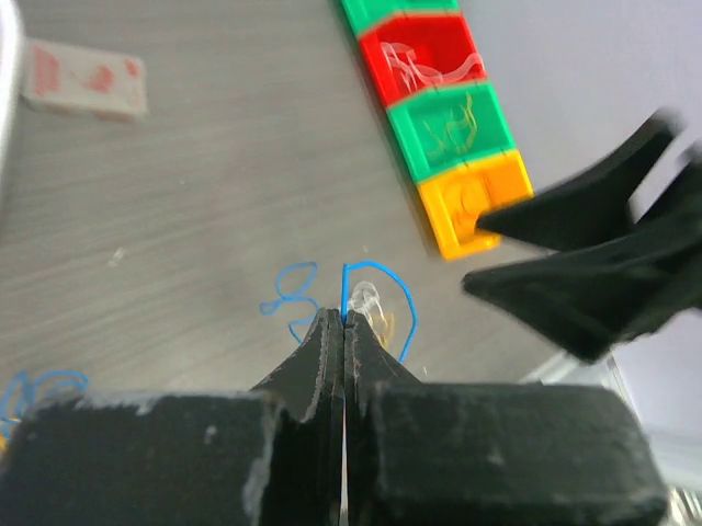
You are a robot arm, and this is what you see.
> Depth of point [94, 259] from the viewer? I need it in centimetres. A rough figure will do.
I'd estimate 45 cm.
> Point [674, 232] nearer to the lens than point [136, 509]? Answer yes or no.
no
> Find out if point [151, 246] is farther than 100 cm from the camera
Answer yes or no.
no
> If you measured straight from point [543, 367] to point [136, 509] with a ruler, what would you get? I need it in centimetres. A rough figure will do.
That's roughly 79 cm.
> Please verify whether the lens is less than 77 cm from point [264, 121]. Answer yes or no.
yes
